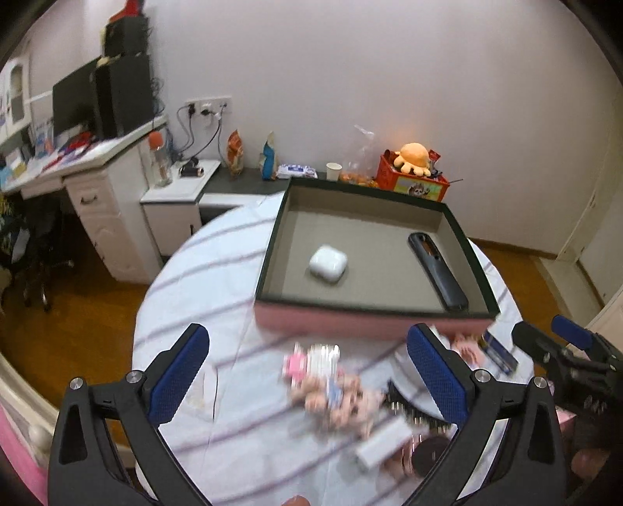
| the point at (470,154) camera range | 107 cm |
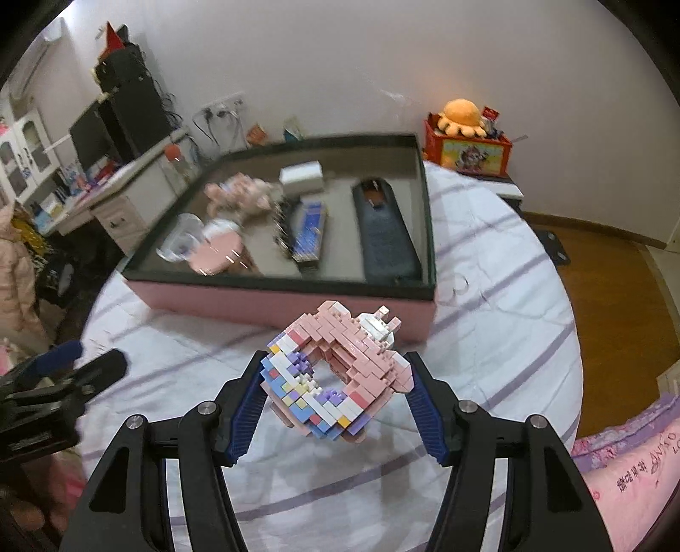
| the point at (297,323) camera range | 11 cm |
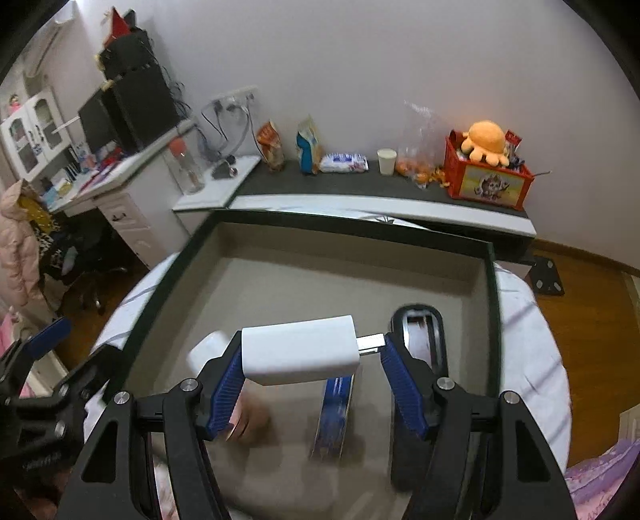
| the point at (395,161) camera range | 85 cm |
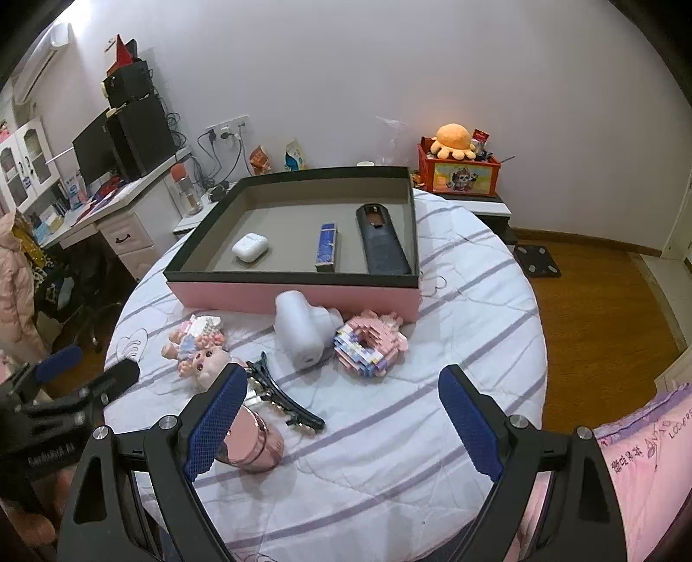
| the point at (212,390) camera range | 9 cm |
